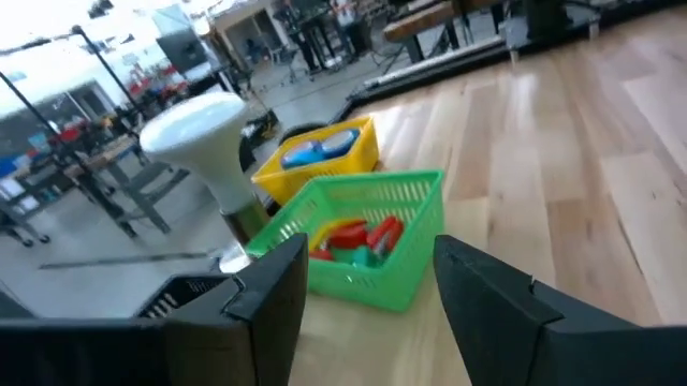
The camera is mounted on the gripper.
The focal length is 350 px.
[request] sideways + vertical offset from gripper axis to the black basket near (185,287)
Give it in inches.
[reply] 6.6 inches to the left and 5.6 inches down to line up with the black basket near (185,287).
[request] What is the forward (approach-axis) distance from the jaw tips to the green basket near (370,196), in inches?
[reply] It's 8.8 inches.
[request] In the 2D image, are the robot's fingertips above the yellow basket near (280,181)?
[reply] No.
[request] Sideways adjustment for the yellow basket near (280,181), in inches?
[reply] I'd say 3.8 inches to the left.
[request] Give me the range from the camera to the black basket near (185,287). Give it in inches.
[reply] Close to 13.2 inches.
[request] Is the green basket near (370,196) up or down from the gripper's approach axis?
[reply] For pointing at the green basket near (370,196), the required vertical shift in gripper coordinates is down.
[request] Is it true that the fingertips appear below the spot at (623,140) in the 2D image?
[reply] Yes.
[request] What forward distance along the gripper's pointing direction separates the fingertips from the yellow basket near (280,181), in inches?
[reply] Around 13.0 inches forward.
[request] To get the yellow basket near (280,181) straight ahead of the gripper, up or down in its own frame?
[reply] For pointing at the yellow basket near (280,181), the required vertical shift in the tool frame is down.
